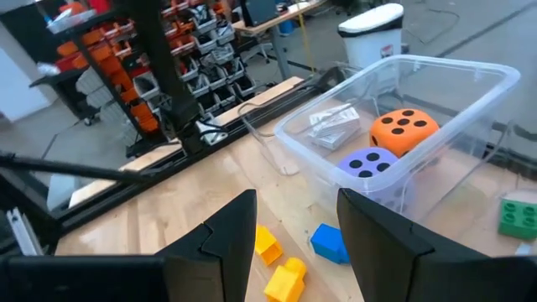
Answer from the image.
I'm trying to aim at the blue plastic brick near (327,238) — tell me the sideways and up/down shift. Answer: 0.064 metres to the right; 0.172 metres down
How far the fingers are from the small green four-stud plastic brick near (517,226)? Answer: 0.330 metres
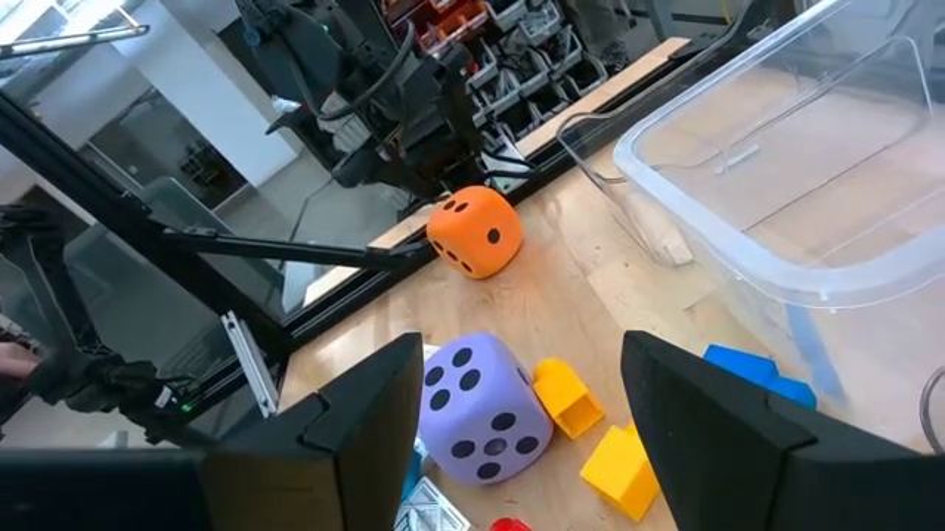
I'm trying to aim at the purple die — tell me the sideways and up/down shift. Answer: 0.005 metres to the left; 0.146 metres down
